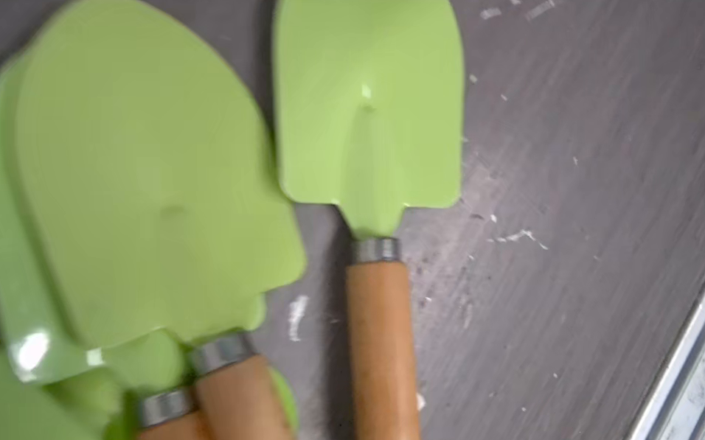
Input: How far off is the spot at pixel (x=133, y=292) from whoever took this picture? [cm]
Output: Roughly 15.0 cm.
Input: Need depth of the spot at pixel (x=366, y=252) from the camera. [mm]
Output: Roughly 174 mm.
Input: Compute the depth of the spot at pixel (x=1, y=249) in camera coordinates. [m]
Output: Roughly 0.140 m.
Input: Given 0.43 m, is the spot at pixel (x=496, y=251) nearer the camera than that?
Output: Yes.
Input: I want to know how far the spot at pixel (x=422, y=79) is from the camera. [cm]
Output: Roughly 19.1 cm.
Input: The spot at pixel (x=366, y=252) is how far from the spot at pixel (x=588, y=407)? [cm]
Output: Roughly 14.1 cm.
